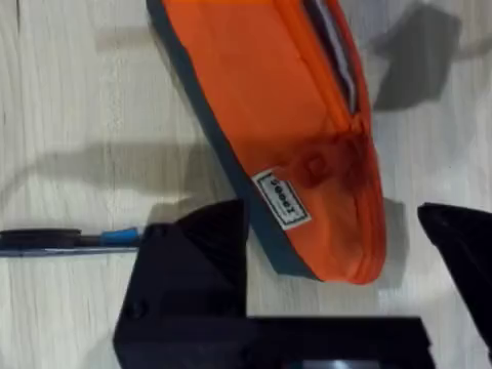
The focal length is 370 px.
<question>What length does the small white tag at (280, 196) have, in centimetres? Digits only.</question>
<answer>3.5</answer>
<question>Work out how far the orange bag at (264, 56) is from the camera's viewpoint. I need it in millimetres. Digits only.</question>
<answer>176</answer>
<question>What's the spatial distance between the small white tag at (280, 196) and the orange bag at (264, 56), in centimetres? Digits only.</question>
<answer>7.5</answer>
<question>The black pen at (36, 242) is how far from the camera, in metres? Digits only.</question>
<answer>0.226</answer>
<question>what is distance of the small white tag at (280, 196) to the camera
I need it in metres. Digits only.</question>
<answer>0.209</answer>
